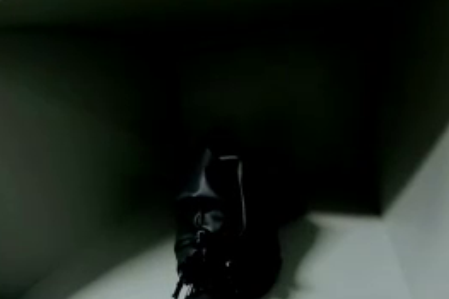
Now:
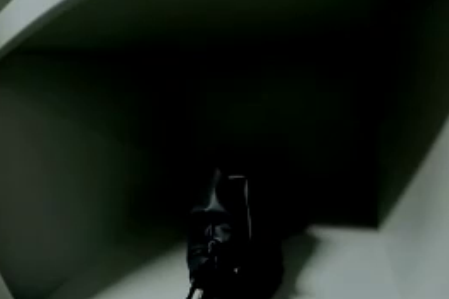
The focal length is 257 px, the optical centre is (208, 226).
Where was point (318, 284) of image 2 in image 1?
[318, 277]
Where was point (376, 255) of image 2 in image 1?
[380, 243]
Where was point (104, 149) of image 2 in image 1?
[88, 133]
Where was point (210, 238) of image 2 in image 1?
[199, 227]
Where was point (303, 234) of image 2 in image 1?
[301, 222]
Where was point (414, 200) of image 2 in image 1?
[423, 184]
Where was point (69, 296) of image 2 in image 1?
[50, 291]
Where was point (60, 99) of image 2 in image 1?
[38, 80]
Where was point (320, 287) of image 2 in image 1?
[319, 280]
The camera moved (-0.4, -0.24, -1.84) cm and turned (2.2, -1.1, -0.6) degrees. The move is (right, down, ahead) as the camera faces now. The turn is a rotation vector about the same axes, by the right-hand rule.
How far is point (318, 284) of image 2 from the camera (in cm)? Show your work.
Same point in image 1: (318, 277)
Lens distortion: too large to triangulate
Estimated depth ≈ 19.0 cm
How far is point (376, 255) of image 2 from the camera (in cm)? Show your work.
Same point in image 1: (380, 243)
Lens distortion: too large to triangulate
Estimated depth ≈ 21.2 cm
